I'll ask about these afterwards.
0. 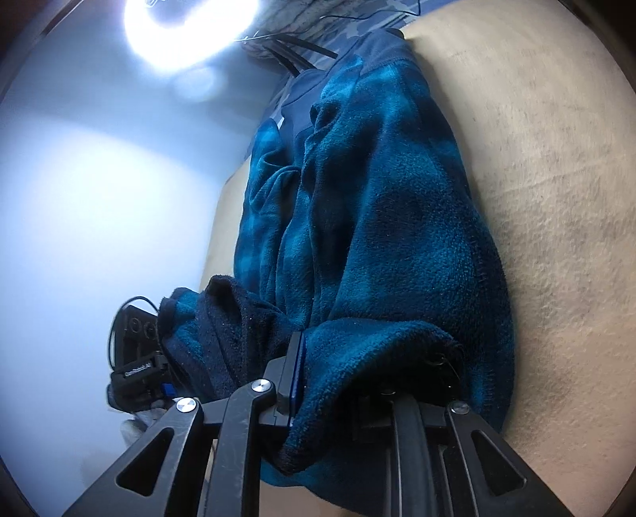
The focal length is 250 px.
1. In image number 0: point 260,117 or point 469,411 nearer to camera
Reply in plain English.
Point 469,411 is closer to the camera.
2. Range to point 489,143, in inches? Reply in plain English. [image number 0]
Approximately 4.7 inches.
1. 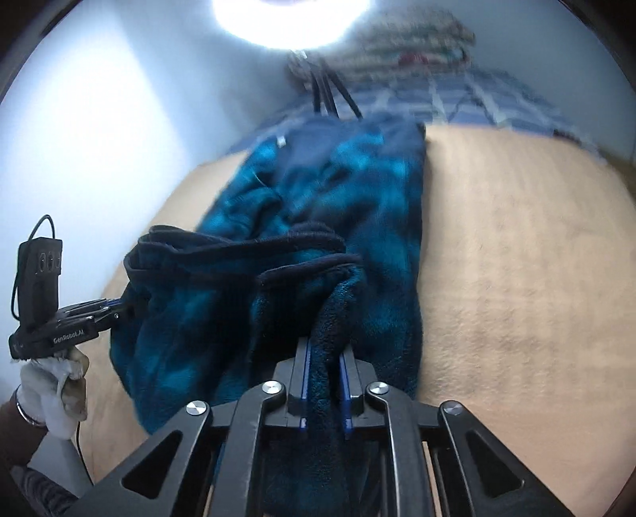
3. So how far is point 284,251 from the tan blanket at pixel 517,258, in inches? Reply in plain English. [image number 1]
Best guess: 7.9 inches.
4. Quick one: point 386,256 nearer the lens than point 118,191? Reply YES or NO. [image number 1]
YES
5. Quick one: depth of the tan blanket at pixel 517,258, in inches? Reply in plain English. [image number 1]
Roughly 6.7 inches from the viewpoint.
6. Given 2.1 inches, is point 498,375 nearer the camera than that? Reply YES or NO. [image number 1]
NO
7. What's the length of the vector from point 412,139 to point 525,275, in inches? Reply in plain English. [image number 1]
I get 8.2 inches.
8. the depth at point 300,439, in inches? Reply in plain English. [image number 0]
It's 2.6 inches away.
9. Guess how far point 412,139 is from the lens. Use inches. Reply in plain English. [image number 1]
Depth: 10.2 inches.
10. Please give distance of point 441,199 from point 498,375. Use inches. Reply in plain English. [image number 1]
Roughly 7.5 inches in a straight line.
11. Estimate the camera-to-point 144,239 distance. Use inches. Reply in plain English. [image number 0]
The depth is 18.0 inches.
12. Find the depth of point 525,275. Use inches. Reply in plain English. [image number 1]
It's roughly 6.2 inches from the lens.
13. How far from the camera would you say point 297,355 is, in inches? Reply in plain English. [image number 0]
3.9 inches, roughly.
